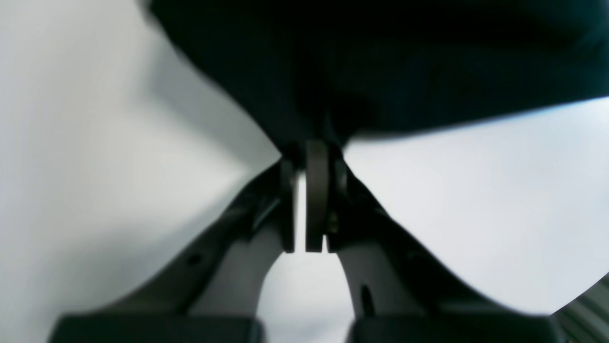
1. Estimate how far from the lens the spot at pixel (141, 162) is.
about 14.4 cm
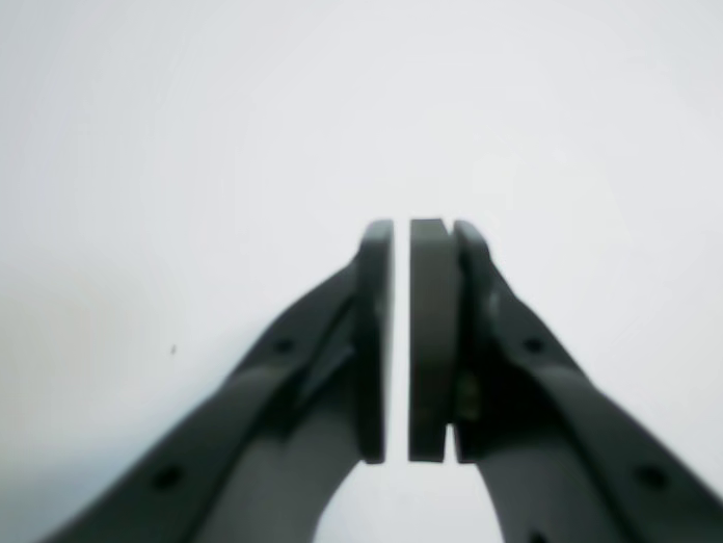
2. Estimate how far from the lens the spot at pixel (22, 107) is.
about 22.5 cm
